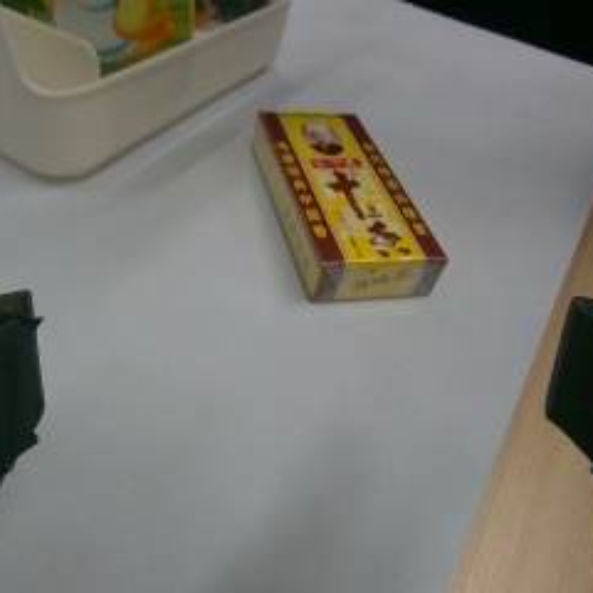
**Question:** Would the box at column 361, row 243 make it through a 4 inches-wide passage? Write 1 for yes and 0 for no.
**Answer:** 1

